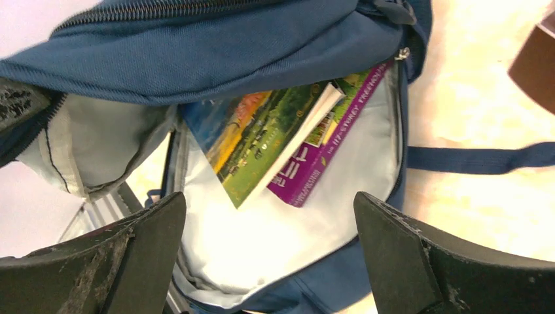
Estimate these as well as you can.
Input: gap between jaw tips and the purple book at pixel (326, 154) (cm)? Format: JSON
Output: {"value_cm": 15.5}
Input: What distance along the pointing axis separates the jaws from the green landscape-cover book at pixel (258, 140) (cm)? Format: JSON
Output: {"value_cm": 11.3}
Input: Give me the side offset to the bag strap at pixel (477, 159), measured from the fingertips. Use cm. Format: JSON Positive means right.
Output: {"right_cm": 18.5}
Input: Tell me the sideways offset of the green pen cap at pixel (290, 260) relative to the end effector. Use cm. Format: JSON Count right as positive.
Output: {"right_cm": null}
